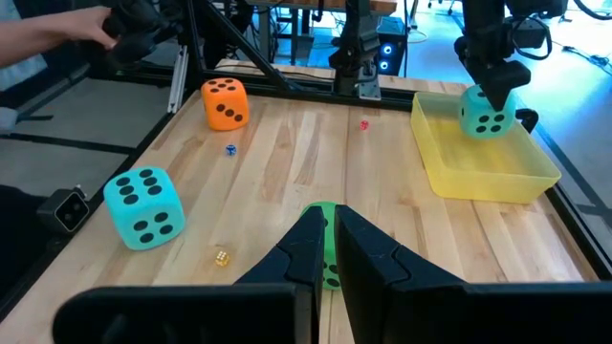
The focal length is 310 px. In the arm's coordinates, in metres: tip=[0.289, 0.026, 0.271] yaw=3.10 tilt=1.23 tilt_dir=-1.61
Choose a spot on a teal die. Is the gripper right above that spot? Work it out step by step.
Teal die: at (141, 196)
Spot straight below the gripper: below the picture
Error right in the picture ≈ -0.214 m
Error up in the picture ≈ 0.201 m
Picture right, in the arm's axes = (cos(yaw), sin(yaw)) = (cos(3.10), sin(3.10)) = (-0.999, 0.042)
Picture up, in the arm's axes = (-sin(yaw), cos(yaw)) = (-0.042, -0.999)
Move = error right × picture right + error up × picture up = -0.214 × (-0.999, 0.042) + 0.201 × (-0.042, -0.999) = (0.205, -0.210) m
Goal = tip + move = (0.289, 0.026) + (0.205, -0.210) = (0.494, -0.184) m
Distance to move = √(0.205² + (-0.210)²) = 0.293 m
Lined up (within 0.02 m)? 0.293 ≥ 0.02, so no
